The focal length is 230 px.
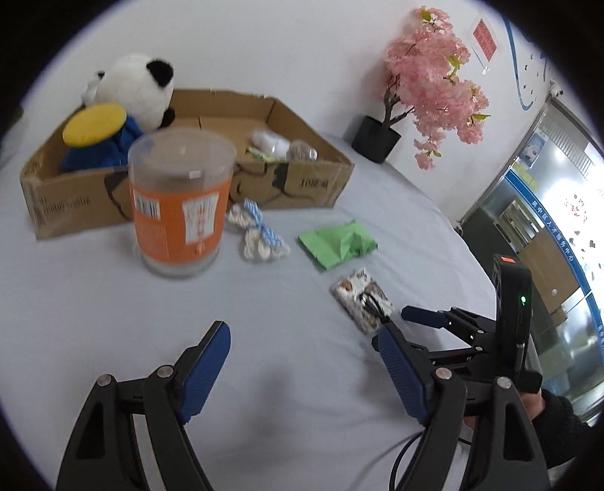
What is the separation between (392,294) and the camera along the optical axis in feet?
0.895

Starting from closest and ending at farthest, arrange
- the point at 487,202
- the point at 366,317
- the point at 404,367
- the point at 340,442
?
the point at 404,367 → the point at 340,442 → the point at 366,317 → the point at 487,202

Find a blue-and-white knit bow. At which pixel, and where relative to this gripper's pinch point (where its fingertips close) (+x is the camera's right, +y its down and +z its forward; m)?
(257,234), offset (-0.044, -0.060, 0.092)

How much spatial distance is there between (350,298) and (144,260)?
0.204 meters

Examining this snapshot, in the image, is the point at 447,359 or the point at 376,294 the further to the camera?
the point at 376,294

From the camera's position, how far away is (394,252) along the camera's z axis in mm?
332

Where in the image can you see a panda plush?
(136, 89)

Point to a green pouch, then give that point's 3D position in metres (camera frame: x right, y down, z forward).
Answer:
(338, 244), at (0.040, -0.018, 0.257)

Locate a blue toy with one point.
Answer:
(102, 147)

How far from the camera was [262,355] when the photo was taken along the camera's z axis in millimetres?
171

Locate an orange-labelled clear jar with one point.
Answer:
(179, 204)

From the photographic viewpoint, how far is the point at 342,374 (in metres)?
0.183

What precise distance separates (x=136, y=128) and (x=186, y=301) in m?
0.256

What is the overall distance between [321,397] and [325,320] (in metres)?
0.073

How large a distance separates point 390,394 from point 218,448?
0.158 metres

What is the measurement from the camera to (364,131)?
0.567 m

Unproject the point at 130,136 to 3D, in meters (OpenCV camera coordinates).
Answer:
(-0.232, -0.166, 0.213)

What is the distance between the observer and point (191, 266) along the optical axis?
175 mm

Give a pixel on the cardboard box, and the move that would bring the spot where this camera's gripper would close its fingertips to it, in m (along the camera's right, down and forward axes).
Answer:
(295,189), offset (-0.009, -0.122, 0.145)

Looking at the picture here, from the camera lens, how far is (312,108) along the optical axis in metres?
0.512

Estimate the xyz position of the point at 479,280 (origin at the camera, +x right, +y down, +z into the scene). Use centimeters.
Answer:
(39.5, 4.5, 40.7)

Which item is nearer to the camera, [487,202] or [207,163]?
[207,163]

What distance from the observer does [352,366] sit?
7.52 inches
